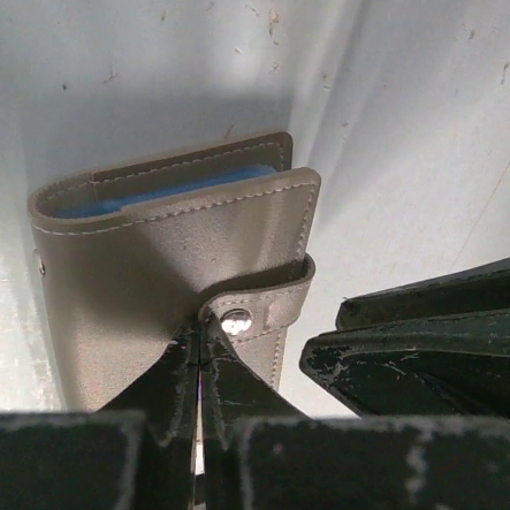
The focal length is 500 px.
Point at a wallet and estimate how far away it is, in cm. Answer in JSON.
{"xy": [170, 233], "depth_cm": 12.2}
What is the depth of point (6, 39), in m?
0.098
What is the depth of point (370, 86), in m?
0.146
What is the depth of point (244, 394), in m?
0.089
